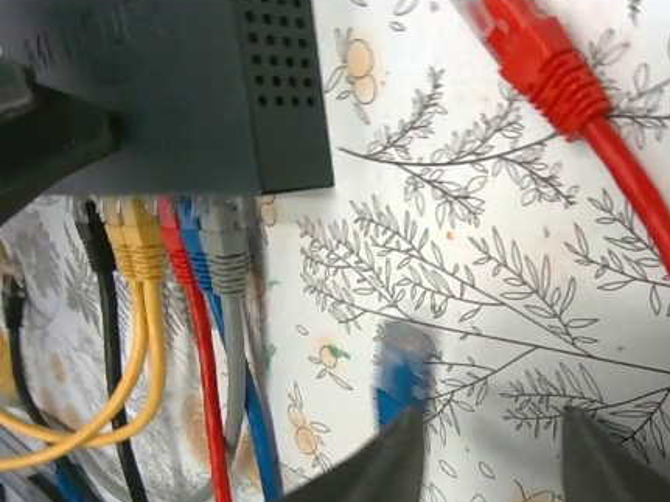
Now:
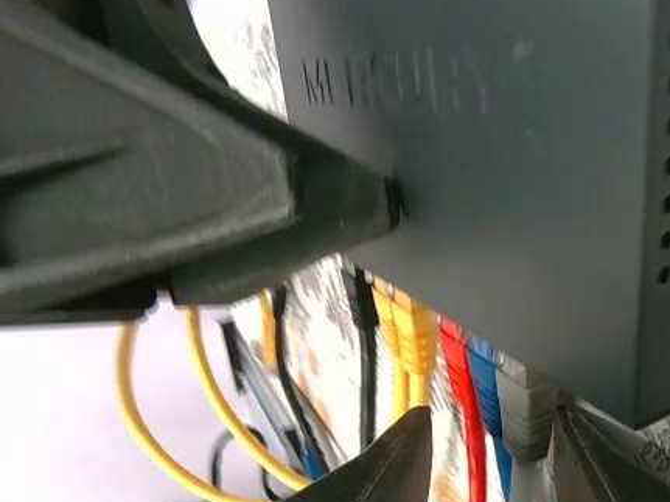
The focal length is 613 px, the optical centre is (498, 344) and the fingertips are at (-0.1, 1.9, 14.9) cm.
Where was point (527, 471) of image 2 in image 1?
[233, 303]
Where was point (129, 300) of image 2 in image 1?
out of view
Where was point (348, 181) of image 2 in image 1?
[75, 111]
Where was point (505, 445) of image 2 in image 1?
[215, 290]
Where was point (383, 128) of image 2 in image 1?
[99, 74]
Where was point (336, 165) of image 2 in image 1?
[64, 100]
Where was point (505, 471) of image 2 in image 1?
[219, 315]
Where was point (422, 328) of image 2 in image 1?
[149, 241]
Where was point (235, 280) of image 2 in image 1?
out of view
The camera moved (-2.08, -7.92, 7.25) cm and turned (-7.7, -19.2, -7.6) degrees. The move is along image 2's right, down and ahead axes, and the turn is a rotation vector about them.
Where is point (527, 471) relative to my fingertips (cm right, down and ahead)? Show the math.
In image 1: (233, 303)
Lens distortion: small
Corrected for the turn = (233, 303) rotated by (7.7, 19.2, 7.6) degrees = (462, 205)
Parallax in y = 205 - 471 = -266 px
Pixels from centre = 205 - 344 = -139 px
Depth = (focal length × move down - pixels from centre × move ahead) / parallax = (613 × (-7.92) - (-139) × 7.25) / (-266) = (-4854.96 - (-1007.75)) / (-266) = -3847.21 / (-266) = 14.5 cm
Right of the camera = (x - centre x) × depth / focal length = (527 - 498) × 14.5 / 613 = 0.7 cm
Down from the camera = (y - centre y) × depth / focal length = (471 - 344) × 14.5 / 613 = 3.0 cm
Offset = (right, down, depth) - fingertips = (0.7, 3.0, 14.5) - (-0.1, 1.9, 14.9) = (0.8, 1.1, -0.4) cm
Between the fingers? yes
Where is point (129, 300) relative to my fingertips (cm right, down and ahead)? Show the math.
In image 1: out of view, so can't triangulate
Depth ≈ 16.5 cm
Right of the camera = (x - centre x) × depth / focal length = (129 - 498) × 16.5 / 613 = -9.9 cm
Down from the camera = (y - centre y) × depth / focal length = (300 - 344) × 16.5 / 613 = -1.2 cm
Offset = (right, down, depth) - fingertips = (-9.9, -1.2, 16.5) - (-0.1, 1.9, 14.9) = (-9.8, -3.1, 1.6) cm
Between the fingers? no
